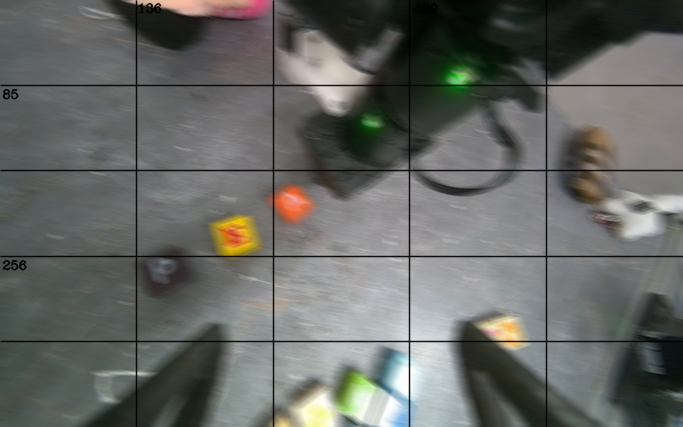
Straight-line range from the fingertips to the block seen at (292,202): 16.8 cm.
